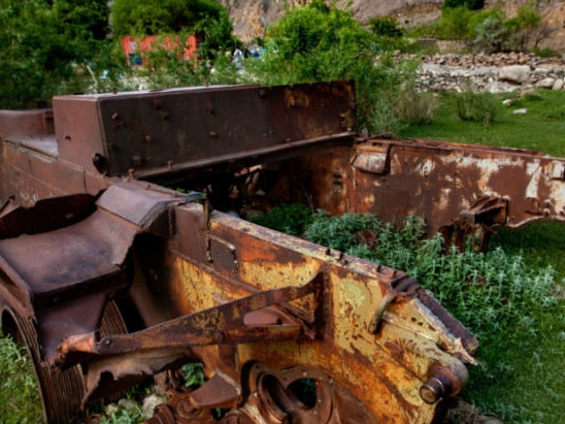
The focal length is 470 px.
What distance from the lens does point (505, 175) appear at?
12.2ft

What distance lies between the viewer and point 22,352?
366cm

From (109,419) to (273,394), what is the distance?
1.22m

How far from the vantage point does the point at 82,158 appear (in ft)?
11.9

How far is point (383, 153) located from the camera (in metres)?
4.48

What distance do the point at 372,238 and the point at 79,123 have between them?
8.49 feet

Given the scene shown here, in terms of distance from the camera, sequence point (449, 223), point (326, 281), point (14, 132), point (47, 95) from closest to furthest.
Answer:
point (326, 281) < point (449, 223) < point (14, 132) < point (47, 95)

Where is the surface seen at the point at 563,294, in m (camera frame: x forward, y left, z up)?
(3.91, -2.50, -0.73)

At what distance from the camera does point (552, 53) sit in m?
19.2

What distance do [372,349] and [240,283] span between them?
829 mm

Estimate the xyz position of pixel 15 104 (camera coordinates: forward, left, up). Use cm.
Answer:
(793, 422, 173)

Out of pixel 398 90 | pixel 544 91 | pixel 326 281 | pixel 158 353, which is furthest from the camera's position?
pixel 544 91

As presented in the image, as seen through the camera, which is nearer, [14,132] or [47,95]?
[14,132]

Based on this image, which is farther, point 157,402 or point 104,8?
point 104,8

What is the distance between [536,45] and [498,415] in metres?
22.6

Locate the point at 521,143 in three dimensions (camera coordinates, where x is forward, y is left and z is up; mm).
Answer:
(8528, -4625, 1316)

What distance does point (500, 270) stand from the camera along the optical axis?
383 centimetres

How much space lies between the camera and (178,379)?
121 inches

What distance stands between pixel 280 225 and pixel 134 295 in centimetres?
168

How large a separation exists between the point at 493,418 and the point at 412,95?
10092 mm

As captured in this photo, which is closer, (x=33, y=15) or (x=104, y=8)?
(x=33, y=15)

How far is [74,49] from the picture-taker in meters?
9.57

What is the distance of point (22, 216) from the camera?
116 inches
